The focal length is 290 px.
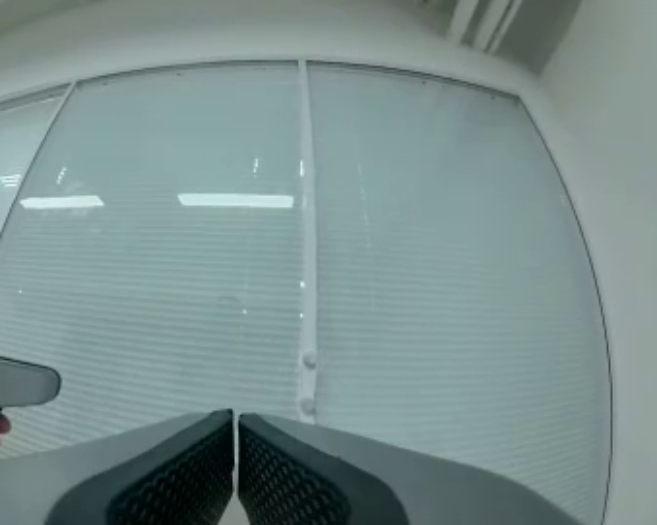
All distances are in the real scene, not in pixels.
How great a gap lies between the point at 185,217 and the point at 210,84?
68.5cm

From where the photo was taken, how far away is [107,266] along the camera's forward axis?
667mm

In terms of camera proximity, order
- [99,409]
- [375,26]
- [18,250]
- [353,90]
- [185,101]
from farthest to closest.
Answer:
[375,26] > [353,90] > [185,101] > [18,250] > [99,409]

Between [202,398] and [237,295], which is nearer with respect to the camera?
[202,398]

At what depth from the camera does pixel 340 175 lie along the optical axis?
94.9 cm

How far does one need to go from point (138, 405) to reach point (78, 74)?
159.9cm

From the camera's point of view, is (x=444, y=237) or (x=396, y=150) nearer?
(x=444, y=237)

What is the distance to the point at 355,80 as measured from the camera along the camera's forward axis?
1.204 metres

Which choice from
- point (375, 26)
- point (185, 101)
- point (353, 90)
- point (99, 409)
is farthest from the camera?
point (375, 26)

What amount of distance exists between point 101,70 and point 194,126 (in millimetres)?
757

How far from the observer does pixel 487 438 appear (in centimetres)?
71.5

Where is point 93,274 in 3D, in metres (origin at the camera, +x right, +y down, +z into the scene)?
(-0.651, 0.035, 0.648)

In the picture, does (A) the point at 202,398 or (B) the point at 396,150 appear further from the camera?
(B) the point at 396,150

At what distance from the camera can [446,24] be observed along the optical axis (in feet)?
5.702

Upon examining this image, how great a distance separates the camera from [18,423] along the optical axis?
1.408 ft

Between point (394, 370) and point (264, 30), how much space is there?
1.667 meters

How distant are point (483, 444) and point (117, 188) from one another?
1321mm

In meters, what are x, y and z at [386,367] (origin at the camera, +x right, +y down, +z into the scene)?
(0.152, 0.258, 0.733)

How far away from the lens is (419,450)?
2.196ft

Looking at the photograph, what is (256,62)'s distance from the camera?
1.146 m

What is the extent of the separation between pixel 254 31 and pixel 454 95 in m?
1.043

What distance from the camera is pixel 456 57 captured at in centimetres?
151.2

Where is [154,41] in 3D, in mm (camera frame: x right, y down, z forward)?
(-844, -1210, 1145)
